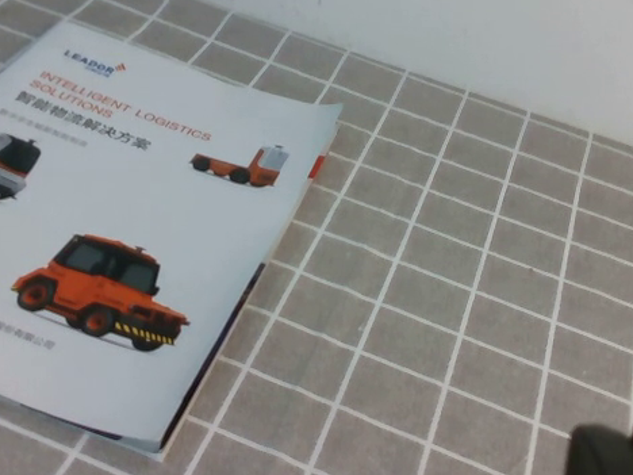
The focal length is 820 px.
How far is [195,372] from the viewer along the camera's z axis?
0.39 m

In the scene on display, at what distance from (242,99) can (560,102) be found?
0.24 metres

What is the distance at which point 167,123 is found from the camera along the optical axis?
0.53m

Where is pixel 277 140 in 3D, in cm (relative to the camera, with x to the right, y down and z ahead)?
(-2.5, -6.4, 54.0)

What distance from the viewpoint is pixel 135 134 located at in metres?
0.51

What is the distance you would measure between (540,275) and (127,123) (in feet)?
0.90

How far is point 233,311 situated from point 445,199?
0.18 meters

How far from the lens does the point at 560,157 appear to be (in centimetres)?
60.5

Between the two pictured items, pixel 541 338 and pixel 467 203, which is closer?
pixel 541 338

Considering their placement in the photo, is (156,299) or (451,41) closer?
(156,299)

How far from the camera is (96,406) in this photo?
36.6cm

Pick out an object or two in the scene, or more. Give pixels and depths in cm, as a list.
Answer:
- book (99, 222): 44.9 cm

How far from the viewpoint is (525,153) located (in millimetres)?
599

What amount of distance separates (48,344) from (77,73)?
222 millimetres

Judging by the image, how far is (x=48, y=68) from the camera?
53.4 cm

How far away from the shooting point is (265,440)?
1.234 ft

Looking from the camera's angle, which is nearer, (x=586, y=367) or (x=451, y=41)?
(x=586, y=367)

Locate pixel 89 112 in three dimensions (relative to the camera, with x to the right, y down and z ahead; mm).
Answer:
(-142, -78, 514)
